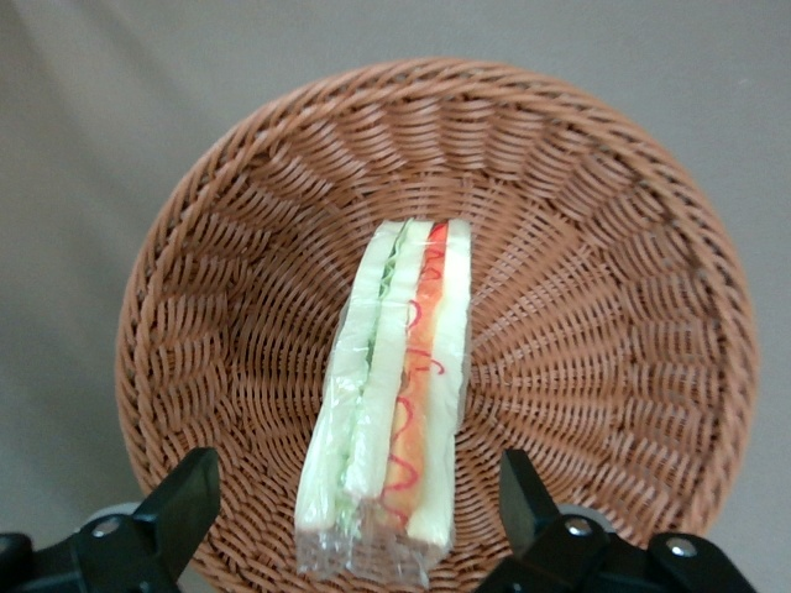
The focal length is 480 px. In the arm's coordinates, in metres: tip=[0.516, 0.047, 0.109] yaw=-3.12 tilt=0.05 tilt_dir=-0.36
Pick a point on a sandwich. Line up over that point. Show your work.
Sandwich: at (392, 395)
Where the gripper would land: (363, 456)
Error right in the picture ≈ 0.009 m
Error up in the picture ≈ 0.018 m
Picture right, in the arm's axes = (cos(yaw), sin(yaw)) = (cos(-3.12), sin(-3.12)) = (-1.000, -0.022)
Picture up, in the arm's axes = (-sin(yaw), cos(yaw)) = (0.022, -1.000)
Move = error right * picture right + error up * picture up = 0.009 * (-1.000, -0.022) + 0.018 * (0.022, -1.000) = (-0.009, -0.018) m
Goal = tip + move = (0.516, 0.047) + (-0.009, -0.018) = (0.507, 0.029) m
Length of the move = sqrt((-0.009)^2 + (-0.018)^2) = 0.02012 m
Lined up to begin with (within 0.02 m)? 0.02012 >= 0.02, so no
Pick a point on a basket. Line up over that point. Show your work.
Basket: at (221, 258)
Where the gripper would land: (363, 456)
Error right in the picture ≈ -0.080 m
Error up in the picture ≈ 0.064 m
Picture right, in the arm's axes = (cos(yaw), sin(yaw)) = (cos(-3.12), sin(-3.12)) = (-1.000, -0.022)
Picture up, in the arm's axes = (-sin(yaw), cos(yaw)) = (0.022, -1.000)
Move = error right * picture right + error up * picture up = -0.080 * (-1.000, -0.022) + 0.064 * (0.022, -1.000) = (0.081, -0.062) m
Goal = tip + move = (0.516, 0.047) + (0.081, -0.062) = (0.597, -0.015) m
Length of the move = sqrt(0.081^2 + (-0.062)^2) = 0.102 m
Lined up to begin with (within 0.02 m)? 0.102 >= 0.02, so no
